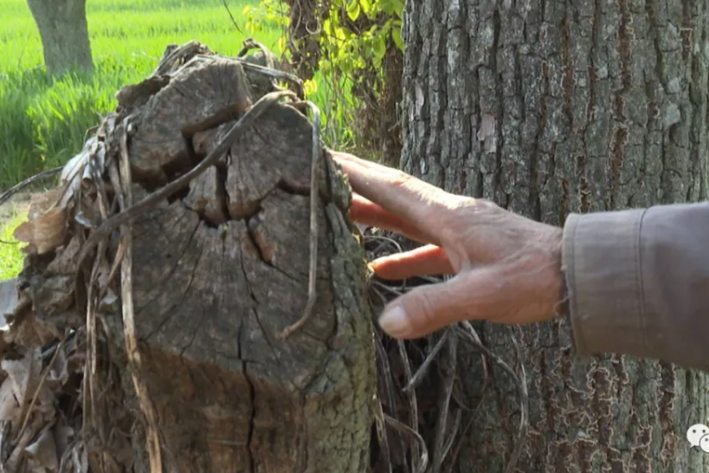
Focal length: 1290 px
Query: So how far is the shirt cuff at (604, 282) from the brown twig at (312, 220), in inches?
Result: 8.0 inches
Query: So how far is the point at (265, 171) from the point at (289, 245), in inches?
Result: 2.1 inches
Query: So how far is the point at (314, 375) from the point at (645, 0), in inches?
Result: 16.8 inches
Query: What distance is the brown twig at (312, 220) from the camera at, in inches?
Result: 33.6 inches
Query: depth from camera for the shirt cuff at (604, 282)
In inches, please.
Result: 34.5 inches
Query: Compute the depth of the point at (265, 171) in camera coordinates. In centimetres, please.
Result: 86.7 centimetres
